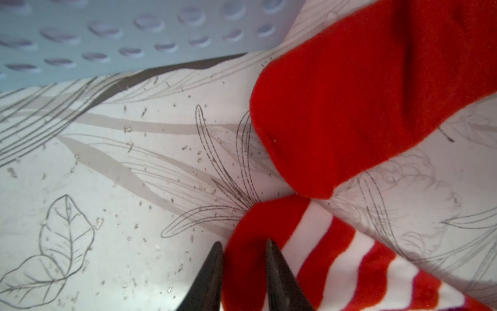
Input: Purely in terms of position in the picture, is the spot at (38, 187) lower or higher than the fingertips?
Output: higher
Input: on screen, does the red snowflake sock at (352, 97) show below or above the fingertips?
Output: above
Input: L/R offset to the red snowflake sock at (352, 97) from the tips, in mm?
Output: right by 61
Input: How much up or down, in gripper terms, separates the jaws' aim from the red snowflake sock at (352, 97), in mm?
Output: up by 70
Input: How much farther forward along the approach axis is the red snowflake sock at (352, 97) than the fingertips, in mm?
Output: 39
